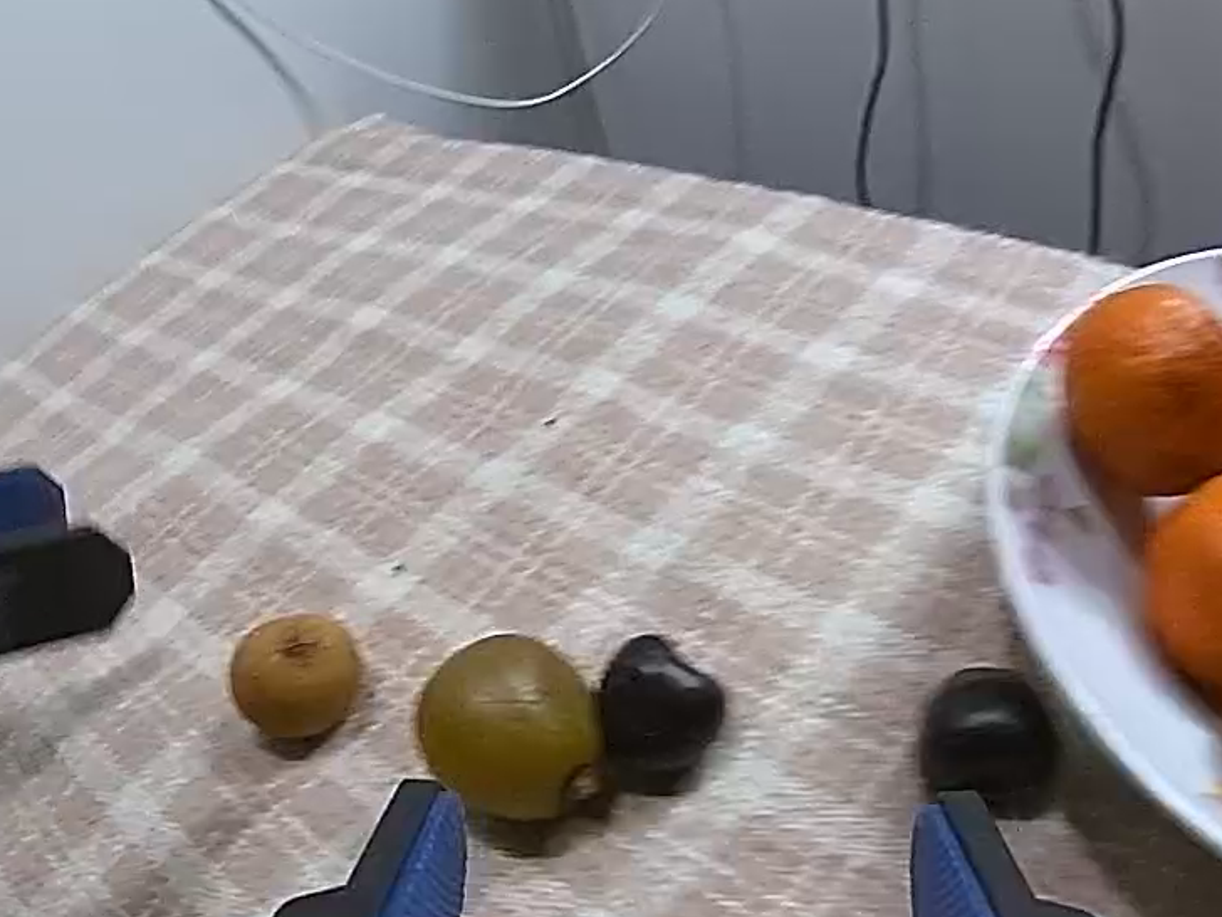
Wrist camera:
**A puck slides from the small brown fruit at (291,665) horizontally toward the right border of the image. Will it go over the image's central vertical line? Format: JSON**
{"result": "yes"}

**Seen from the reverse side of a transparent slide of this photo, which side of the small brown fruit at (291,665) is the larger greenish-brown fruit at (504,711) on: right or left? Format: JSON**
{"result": "left"}

